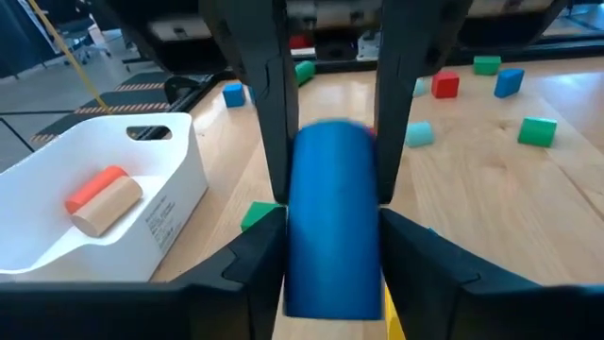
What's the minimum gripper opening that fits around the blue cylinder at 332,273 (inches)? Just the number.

1.1

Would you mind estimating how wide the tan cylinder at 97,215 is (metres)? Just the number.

0.030

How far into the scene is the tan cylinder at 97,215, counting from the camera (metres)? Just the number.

0.285

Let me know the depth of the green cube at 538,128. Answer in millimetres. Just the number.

325

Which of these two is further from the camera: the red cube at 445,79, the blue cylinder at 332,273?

red cube

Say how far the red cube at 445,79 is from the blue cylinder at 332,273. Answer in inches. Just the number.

16.9

